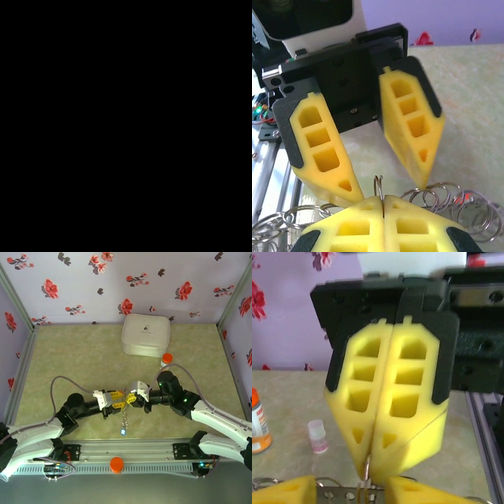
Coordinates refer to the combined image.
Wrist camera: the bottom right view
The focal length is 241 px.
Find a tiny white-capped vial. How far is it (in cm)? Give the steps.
Location: (317, 436)
Edge pixels: (314, 419), (320, 453)
Apparent size = √((320 − 314)² + (453 − 419)²) = 35 px
Real size ≈ 5.8 cm
Distance from the camera = focal length × real size ÷ apparent size = 241 × 5.8 ÷ 35 = 39.9 cm
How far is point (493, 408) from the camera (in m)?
0.46
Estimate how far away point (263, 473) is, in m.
0.38
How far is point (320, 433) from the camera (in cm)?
39.2
